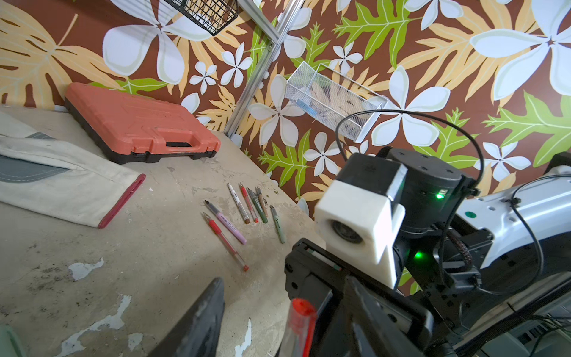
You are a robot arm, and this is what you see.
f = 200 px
> the move, not forward, that aims the claw at the red gel pen at (295, 340) (cm)? Answer in a sentence.
You point straight at the red gel pen at (295, 340) after moving 0.5 centimeters to the right and 0.7 centimeters down.
> what is distance of the red gel pen at (295, 340) to the camera
[cm] Answer in a sentence.
The distance from the camera to the red gel pen at (295, 340) comes out to 8.4 centimeters.
